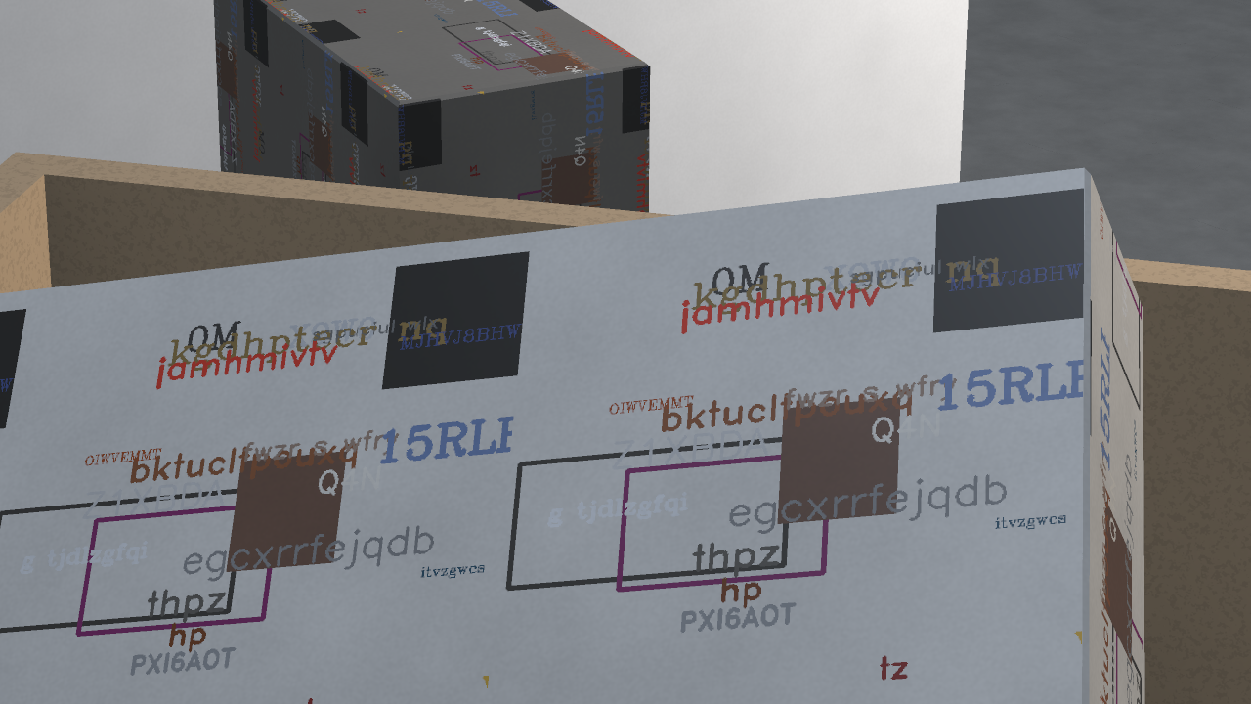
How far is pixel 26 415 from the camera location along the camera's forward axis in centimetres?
55.5

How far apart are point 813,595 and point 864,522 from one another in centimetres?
1.3

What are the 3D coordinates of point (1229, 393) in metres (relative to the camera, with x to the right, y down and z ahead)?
(0.113, 0.008, 0.654)

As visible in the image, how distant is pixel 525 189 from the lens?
28.78 inches

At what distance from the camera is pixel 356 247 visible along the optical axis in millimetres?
686

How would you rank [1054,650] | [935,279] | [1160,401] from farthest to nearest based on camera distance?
[1160,401], [935,279], [1054,650]

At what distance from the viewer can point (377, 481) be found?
1.729 feet

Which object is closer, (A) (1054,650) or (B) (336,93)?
(A) (1054,650)

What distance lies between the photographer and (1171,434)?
2.164 feet

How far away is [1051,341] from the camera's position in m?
0.50

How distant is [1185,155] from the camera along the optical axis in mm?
3278

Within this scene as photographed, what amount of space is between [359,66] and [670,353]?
0.23 m

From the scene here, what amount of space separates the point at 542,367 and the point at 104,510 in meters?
0.07

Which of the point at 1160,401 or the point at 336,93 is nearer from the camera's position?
the point at 1160,401

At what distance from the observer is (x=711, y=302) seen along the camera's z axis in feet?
1.72

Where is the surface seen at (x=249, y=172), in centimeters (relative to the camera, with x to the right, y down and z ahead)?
(-8.6, -4.1, 79.8)

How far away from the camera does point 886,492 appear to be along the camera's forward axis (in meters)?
0.50

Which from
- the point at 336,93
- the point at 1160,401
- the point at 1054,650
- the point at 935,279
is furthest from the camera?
the point at 336,93

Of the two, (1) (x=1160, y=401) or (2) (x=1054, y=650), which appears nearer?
(2) (x=1054, y=650)

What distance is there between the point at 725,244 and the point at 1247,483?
171mm

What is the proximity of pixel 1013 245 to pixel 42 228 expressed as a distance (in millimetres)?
254

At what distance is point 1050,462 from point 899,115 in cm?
53.7

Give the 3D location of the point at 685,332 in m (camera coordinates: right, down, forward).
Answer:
(0.009, -0.003, 0.523)
